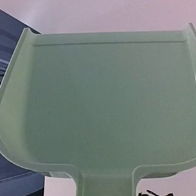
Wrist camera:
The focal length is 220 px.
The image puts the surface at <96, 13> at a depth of 0.668 metres.
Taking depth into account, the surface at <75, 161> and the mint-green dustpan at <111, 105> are 0.045 metres apart.
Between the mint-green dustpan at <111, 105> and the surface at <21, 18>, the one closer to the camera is the mint-green dustpan at <111, 105>.
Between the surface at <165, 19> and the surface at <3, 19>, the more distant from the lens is the surface at <3, 19>.
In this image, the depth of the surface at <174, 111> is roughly 0.148 metres.
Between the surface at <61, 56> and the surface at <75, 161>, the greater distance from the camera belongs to the surface at <61, 56>.
